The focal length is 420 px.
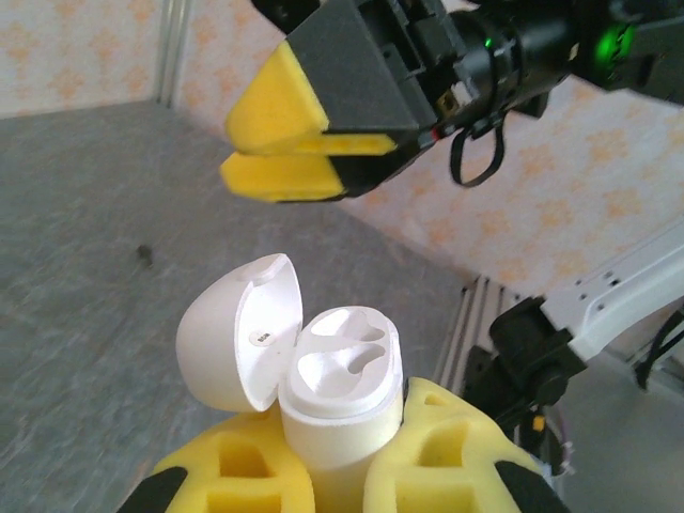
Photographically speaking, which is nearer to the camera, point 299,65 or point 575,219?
point 299,65

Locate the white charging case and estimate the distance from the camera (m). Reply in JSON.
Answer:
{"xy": [344, 391], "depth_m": 0.071}

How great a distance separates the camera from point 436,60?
0.164 meters

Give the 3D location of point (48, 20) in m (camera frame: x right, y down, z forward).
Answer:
(-0.421, -0.346, 0.609)

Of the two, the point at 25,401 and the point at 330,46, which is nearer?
the point at 330,46

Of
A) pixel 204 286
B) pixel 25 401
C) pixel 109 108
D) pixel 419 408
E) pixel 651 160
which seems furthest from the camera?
pixel 109 108

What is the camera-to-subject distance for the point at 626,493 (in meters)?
0.483

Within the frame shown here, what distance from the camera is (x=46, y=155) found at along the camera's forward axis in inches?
22.58

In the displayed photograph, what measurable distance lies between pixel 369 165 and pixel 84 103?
27.68 inches

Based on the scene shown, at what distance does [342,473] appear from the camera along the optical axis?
6.6cm

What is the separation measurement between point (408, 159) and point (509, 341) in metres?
0.304

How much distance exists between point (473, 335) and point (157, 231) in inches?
18.16

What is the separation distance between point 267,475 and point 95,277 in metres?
0.451

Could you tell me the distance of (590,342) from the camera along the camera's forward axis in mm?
392

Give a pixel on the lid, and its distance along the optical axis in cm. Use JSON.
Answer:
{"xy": [237, 330], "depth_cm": 6.4}

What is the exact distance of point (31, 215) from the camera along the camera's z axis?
0.478 m

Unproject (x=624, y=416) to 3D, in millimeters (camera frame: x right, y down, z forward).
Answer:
(411, 227, 594)

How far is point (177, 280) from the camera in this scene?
48.4 cm

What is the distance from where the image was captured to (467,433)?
0.070 metres
